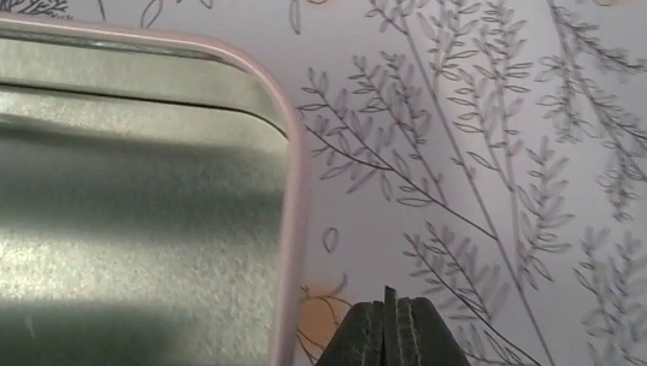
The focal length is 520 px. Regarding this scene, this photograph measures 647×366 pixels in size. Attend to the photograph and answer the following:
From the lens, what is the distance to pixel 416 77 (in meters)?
0.141

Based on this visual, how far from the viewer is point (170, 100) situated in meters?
0.143

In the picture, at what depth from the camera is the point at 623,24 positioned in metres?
0.145

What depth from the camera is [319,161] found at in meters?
0.138

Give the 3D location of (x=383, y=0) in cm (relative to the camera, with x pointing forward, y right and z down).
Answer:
(14.3, 1.7, -5.2)

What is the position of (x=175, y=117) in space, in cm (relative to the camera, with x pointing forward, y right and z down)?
(14.3, -3.9, -1.8)

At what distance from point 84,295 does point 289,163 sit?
0.197 feet

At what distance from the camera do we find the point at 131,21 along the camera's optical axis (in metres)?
0.141

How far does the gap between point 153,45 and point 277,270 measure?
0.066 meters

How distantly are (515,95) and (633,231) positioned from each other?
0.051 metres

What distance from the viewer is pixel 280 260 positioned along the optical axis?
13.7 centimetres

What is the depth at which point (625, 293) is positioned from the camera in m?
0.136

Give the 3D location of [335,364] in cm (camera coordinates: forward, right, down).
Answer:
(7.1, 0.2, 2.4)

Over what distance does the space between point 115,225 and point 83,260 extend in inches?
0.44

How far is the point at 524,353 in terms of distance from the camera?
13.4cm

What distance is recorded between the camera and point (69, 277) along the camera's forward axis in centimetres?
13.9

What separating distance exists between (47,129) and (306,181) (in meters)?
0.068

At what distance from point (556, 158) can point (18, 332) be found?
14.6 centimetres
